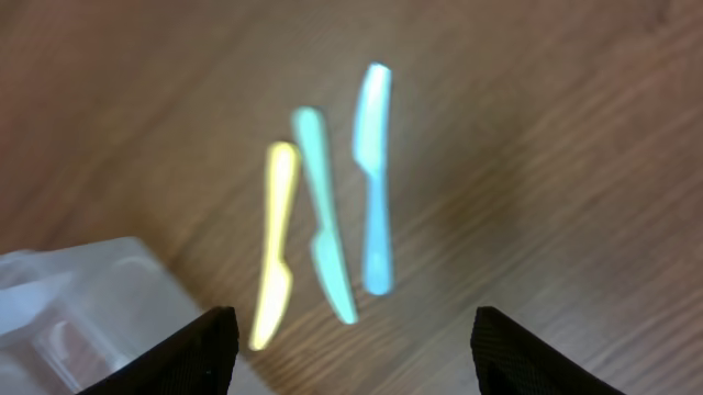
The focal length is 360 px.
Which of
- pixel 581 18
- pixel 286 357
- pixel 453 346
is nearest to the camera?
pixel 581 18

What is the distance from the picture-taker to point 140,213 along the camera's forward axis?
31.6 cm

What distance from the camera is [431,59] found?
0.260m

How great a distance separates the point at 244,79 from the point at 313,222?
0.128 m

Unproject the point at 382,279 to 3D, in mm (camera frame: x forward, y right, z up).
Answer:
(284, 27, -66)

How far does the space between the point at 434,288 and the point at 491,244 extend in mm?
55

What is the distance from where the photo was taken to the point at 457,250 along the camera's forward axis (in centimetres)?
27.3

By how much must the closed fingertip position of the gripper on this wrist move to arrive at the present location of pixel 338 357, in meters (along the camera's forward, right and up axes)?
(0.205, -0.008, -0.101)

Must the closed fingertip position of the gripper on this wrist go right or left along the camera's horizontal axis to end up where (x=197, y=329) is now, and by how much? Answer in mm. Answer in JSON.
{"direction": "left", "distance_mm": 33}

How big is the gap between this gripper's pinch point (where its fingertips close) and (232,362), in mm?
33

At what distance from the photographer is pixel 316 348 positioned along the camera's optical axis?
0.302 meters

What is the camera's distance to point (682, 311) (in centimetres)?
25.1

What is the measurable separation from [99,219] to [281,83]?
0.211 m

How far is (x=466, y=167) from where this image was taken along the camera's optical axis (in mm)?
265

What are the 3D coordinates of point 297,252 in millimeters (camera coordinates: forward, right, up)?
(295, -42, -47)

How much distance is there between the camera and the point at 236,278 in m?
0.307

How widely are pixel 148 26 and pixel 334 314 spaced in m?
0.285

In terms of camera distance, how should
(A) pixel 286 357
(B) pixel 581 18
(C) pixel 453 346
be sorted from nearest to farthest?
(B) pixel 581 18 < (C) pixel 453 346 < (A) pixel 286 357

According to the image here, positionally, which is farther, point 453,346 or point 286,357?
point 286,357

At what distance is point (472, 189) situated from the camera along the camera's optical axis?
266 mm

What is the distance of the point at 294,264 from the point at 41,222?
0.252 m

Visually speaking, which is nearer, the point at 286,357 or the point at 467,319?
the point at 467,319

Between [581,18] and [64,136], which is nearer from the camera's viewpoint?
[581,18]

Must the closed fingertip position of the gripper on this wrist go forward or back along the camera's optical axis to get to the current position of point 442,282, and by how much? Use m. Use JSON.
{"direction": "forward", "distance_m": 0.183}

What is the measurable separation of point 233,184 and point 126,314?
16.7cm

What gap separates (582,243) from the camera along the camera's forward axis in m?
0.257

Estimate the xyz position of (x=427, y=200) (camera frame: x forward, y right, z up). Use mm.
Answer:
(272, 61, -3)
